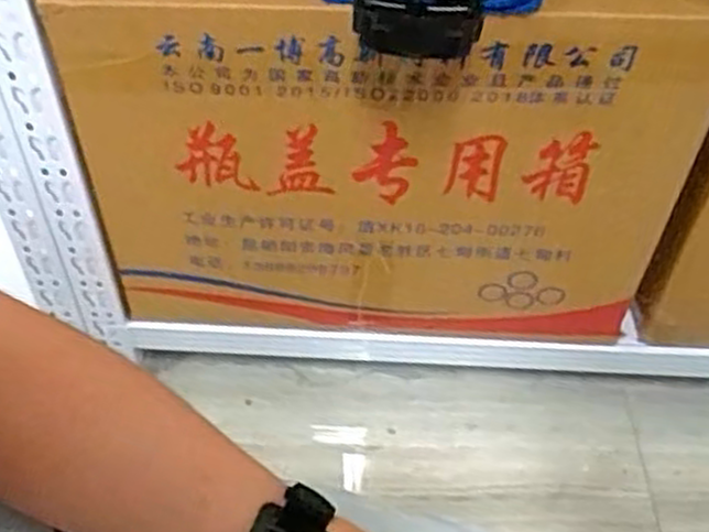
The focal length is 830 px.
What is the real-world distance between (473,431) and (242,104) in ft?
1.900

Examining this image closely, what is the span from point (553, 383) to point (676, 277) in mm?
259

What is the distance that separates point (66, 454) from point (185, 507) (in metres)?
0.057

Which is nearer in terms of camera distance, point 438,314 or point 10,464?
point 10,464

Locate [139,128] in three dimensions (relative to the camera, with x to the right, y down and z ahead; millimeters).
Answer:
(-207, -132, 770)

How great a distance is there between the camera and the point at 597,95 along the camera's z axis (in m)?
0.719

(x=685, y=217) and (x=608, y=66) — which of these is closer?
(x=608, y=66)

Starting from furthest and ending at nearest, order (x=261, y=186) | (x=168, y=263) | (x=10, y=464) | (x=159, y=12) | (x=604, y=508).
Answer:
(x=604, y=508) → (x=168, y=263) → (x=261, y=186) → (x=159, y=12) → (x=10, y=464)

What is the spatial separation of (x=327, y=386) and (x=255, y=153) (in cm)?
44.7

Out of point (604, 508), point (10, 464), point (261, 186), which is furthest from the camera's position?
point (604, 508)

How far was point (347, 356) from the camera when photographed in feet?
3.500

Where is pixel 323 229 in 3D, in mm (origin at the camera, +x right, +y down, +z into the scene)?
(-35, -39, 861)

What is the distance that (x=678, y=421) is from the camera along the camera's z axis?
1129 millimetres

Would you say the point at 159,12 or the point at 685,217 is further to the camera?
the point at 685,217

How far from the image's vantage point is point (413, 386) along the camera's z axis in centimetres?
113.9

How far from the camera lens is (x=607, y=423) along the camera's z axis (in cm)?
109.8

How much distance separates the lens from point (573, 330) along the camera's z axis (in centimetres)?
99.7

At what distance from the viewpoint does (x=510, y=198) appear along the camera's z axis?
2.695 feet

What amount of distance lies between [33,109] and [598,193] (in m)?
0.546

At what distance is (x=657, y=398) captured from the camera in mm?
1149

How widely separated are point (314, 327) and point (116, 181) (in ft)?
1.030

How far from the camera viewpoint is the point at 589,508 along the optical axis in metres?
1.060

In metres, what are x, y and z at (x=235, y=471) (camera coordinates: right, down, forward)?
(-0.054, 0.090, 0.374)
